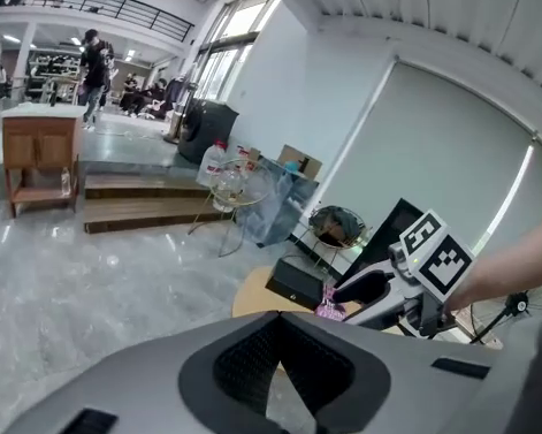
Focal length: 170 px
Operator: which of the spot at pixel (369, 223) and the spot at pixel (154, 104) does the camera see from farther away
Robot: the spot at pixel (154, 104)
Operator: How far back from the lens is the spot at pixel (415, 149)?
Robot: 4.6 feet
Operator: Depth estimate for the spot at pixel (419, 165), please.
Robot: 4.6 feet
